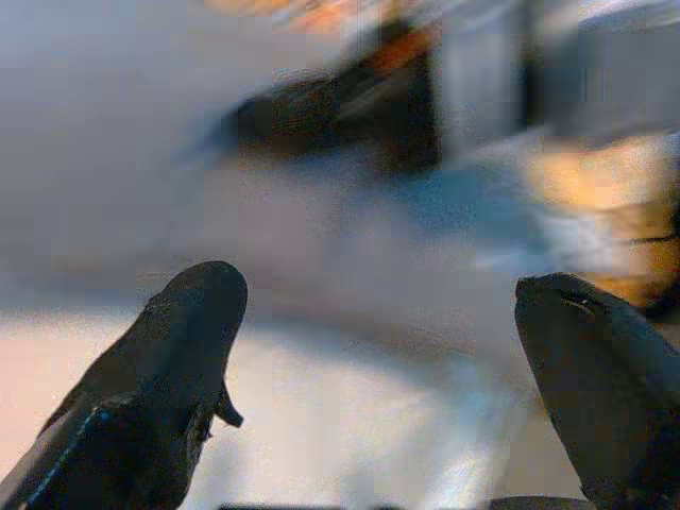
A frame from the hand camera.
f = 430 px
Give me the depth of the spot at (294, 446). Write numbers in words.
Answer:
twenty-five centimetres
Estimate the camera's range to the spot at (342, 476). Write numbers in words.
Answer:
twenty-six centimetres
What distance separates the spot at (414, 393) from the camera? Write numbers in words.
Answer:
thirty-one centimetres
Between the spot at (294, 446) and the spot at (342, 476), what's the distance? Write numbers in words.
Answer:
three centimetres
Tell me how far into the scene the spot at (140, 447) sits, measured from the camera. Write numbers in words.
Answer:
six centimetres
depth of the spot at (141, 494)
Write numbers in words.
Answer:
six centimetres
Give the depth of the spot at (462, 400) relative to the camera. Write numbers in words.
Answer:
thirty-two centimetres
